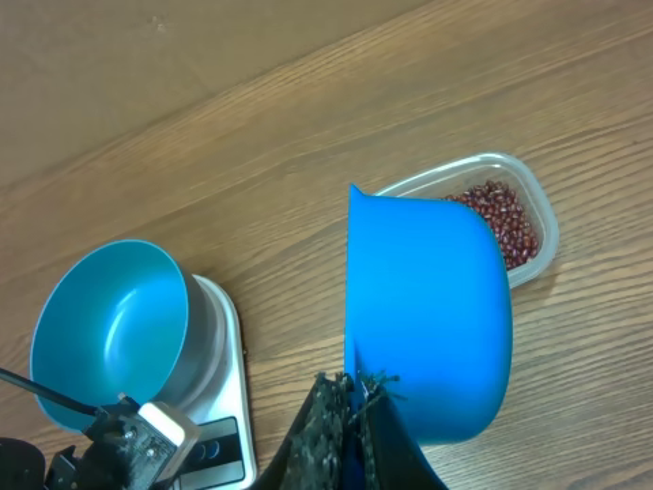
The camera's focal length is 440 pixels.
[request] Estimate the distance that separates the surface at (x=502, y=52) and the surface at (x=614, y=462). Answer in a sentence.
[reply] Between the surface at (x=502, y=52) and the surface at (x=614, y=462), the distance is 0.42 metres.
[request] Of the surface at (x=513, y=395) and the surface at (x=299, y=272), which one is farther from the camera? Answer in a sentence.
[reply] In this photo, of the surface at (x=299, y=272) and the surface at (x=513, y=395), the more distant one is the surface at (x=299, y=272).
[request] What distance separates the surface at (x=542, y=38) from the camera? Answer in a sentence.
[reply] Judging by eye, the surface at (x=542, y=38) is 0.47 metres from the camera.
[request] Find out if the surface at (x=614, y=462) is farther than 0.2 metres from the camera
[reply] yes
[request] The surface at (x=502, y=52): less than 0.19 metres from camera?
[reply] no
